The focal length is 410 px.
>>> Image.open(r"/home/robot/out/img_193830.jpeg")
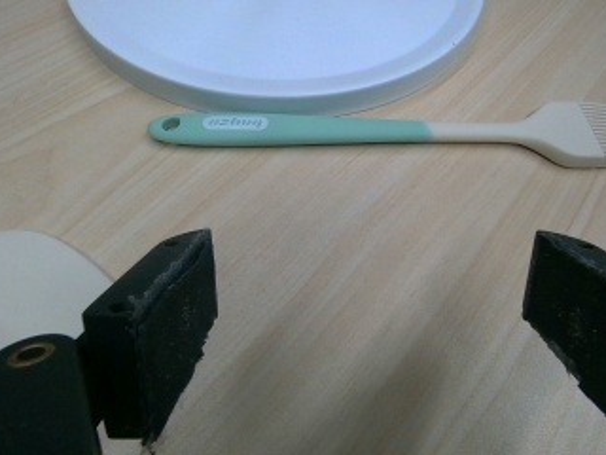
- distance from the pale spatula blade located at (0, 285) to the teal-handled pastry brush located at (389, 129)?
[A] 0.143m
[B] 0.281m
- A
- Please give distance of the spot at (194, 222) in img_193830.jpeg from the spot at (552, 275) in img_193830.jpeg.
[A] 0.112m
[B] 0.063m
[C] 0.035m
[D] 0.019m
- A
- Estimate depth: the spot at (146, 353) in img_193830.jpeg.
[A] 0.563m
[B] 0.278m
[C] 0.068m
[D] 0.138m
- C
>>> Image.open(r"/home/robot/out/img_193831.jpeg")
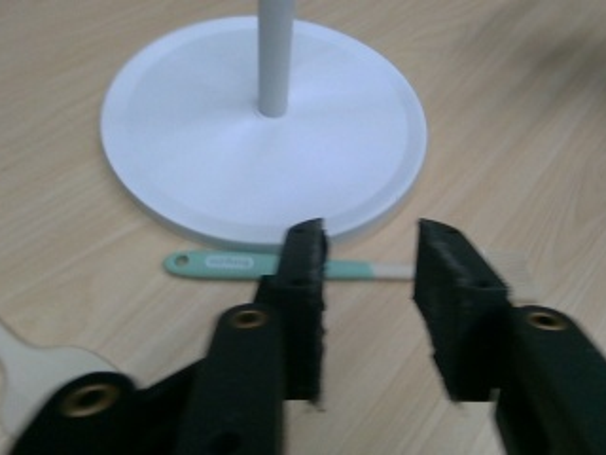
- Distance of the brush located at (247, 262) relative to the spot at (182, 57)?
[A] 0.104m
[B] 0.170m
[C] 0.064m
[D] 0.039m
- B
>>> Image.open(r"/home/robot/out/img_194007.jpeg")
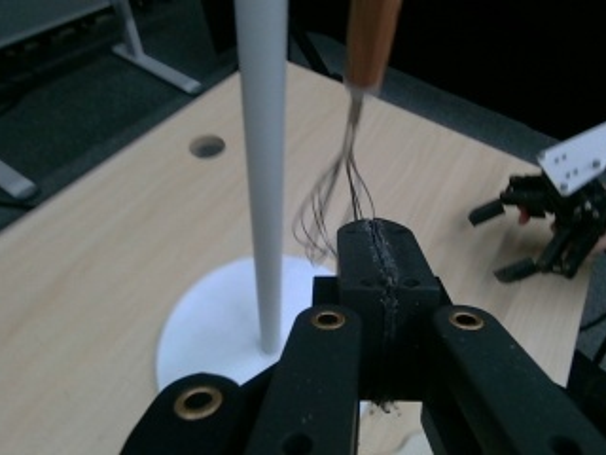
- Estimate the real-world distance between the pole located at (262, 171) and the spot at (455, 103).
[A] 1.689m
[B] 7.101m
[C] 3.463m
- A
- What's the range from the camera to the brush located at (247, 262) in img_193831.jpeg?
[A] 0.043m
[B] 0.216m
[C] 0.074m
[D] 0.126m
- B
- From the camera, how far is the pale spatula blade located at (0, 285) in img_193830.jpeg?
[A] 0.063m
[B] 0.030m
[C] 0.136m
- C
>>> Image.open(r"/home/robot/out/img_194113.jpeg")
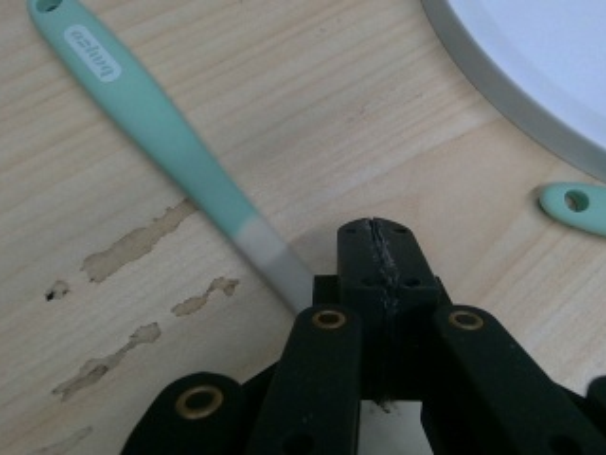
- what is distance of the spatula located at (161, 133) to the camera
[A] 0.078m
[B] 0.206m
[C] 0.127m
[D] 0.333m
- C
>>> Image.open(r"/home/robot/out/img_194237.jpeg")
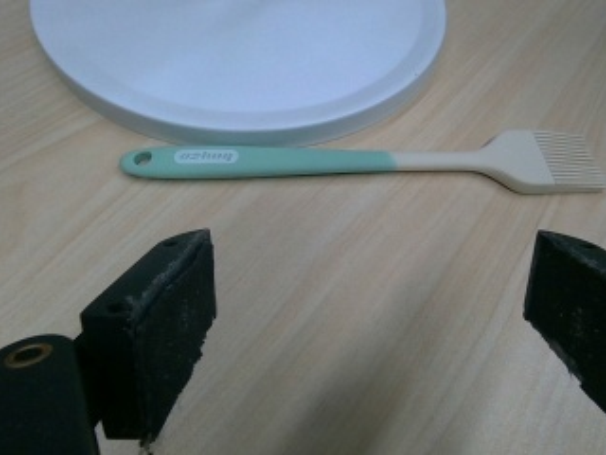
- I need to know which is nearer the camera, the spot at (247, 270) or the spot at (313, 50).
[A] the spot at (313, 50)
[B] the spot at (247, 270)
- B
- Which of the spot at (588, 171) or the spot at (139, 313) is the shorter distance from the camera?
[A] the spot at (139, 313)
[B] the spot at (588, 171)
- A
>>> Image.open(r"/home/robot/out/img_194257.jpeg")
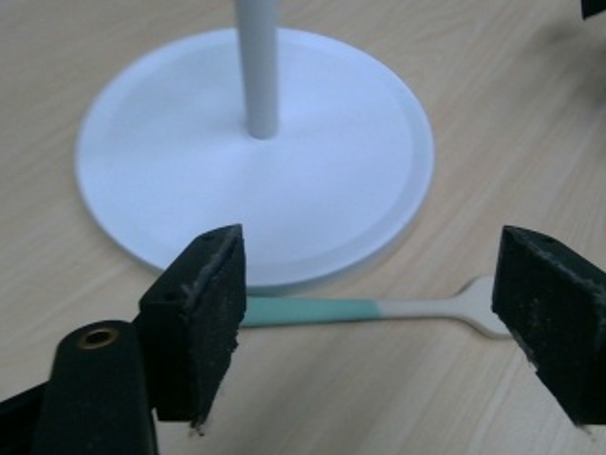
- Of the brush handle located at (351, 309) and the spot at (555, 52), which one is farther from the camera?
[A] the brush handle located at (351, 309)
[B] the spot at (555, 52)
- B
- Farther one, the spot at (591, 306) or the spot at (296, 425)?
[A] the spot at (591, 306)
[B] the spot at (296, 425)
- B
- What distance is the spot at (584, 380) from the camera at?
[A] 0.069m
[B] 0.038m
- A
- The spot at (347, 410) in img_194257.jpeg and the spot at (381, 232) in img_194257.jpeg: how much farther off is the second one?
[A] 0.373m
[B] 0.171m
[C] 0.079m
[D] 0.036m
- D
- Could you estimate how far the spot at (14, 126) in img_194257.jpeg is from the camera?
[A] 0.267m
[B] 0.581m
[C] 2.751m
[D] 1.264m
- A
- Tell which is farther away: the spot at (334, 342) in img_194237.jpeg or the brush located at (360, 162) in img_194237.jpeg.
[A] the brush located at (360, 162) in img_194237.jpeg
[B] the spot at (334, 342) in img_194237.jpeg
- A
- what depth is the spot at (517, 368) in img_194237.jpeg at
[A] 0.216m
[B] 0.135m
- B
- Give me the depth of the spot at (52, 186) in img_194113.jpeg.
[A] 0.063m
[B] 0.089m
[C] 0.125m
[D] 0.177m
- C
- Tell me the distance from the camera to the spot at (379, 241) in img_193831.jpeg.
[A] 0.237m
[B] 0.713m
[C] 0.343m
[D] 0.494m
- A
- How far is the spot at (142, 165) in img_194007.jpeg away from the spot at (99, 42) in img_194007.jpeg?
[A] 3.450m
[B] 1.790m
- B
